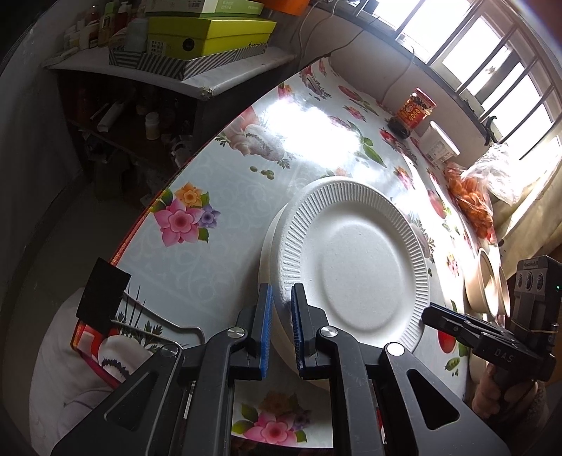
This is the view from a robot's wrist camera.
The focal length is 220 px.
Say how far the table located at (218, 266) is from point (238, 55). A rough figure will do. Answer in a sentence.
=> The distance from the table located at (218, 266) to point (238, 55) is 44 cm.
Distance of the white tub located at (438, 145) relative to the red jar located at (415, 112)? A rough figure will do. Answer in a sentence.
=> The straight-line distance between the red jar located at (415, 112) and the white tub located at (438, 145) is 12 cm.
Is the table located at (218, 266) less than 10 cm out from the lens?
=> no
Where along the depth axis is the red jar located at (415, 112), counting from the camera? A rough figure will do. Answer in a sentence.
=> The red jar located at (415, 112) has a depth from the camera of 37 cm.
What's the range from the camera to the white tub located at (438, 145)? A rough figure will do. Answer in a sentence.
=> The estimated depth of the white tub located at (438, 145) from the camera is 41 cm.
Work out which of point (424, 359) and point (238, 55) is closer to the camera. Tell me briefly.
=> Depth-wise, of point (424, 359) and point (238, 55), the nearer is point (424, 359).
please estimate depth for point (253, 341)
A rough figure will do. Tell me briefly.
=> The depth of point (253, 341) is 8 cm.
